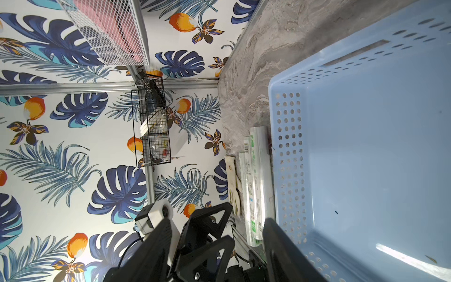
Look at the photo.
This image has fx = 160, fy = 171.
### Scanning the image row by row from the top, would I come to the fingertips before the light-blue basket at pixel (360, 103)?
no

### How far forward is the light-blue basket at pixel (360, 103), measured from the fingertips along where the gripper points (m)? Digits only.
0.161

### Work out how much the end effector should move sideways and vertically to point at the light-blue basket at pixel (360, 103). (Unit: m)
0.201 to the right / 0.029 up

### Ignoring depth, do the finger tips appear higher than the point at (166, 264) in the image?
yes

